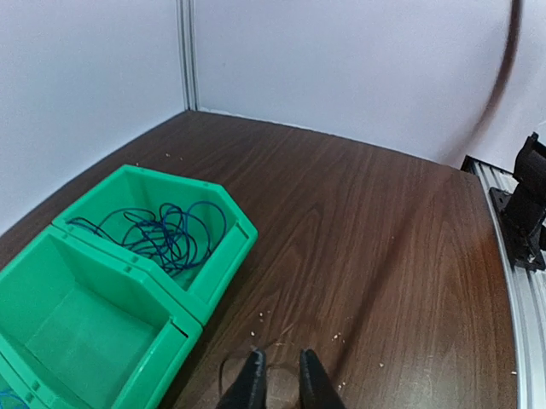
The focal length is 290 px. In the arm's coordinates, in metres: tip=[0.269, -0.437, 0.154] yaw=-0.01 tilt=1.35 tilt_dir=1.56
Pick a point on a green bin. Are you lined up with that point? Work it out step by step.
Green bin: pixel (95, 336)
Where the gripper would land if lowered straight down: below the image
Offset right in the image ≈ -0.177 m
Offset up in the image ≈ 0.057 m
Image right, in the arm's axes = (cos(yaw), sin(yaw)) = (cos(-0.01), sin(-0.01)) = (1.000, -0.010)
Image up, in the arm's axes = (-sin(yaw), cos(yaw)) = (0.010, 1.000)
Move = offset right × image right + offset up × image up = -0.177 × (1.000, -0.010) + 0.057 × (0.010, 1.000) = (-0.176, 0.059) m
Target = tip + move = (0.269, -0.437) + (-0.176, 0.059) = (0.093, -0.378) m
Distance to move = √((-0.176)² + 0.059²) = 0.186 m
Lined up (within 0.02 m)? 0.186 ≥ 0.02, so no
